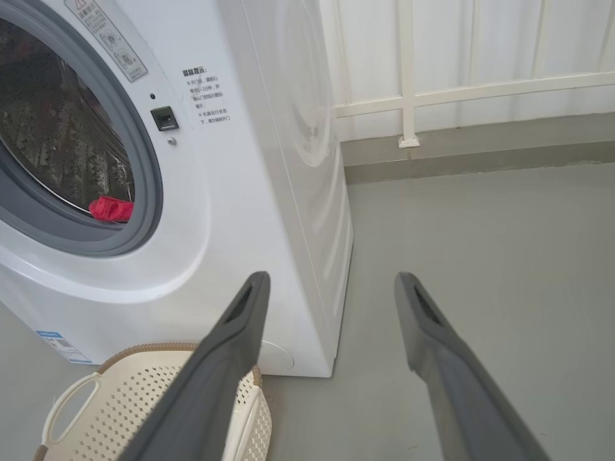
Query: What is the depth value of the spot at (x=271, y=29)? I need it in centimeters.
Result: about 35.0 cm
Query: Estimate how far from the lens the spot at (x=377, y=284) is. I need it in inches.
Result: about 28.9 in
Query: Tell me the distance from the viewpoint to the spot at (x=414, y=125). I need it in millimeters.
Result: about 1274 mm
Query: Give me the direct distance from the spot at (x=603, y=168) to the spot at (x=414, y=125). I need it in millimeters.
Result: about 641 mm
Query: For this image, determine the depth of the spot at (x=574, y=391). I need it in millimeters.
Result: about 443 mm
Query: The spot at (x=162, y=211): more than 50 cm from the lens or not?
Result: no
